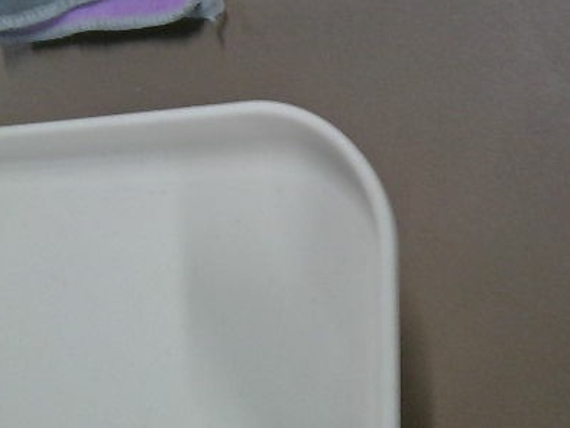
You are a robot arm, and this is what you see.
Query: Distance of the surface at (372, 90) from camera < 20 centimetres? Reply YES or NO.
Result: NO.
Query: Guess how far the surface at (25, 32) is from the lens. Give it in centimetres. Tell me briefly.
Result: Roughly 31.2 centimetres from the viewpoint.
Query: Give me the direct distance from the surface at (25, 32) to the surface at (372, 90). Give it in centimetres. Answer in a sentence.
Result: My estimate is 16.3 centimetres.
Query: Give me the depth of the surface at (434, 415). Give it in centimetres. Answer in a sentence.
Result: The camera is 24.3 centimetres from the surface at (434, 415).
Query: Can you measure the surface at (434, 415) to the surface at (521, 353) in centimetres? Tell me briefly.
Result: Approximately 4.0 centimetres.
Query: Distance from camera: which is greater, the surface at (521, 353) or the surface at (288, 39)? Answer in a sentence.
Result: The surface at (288, 39) sits farther back.
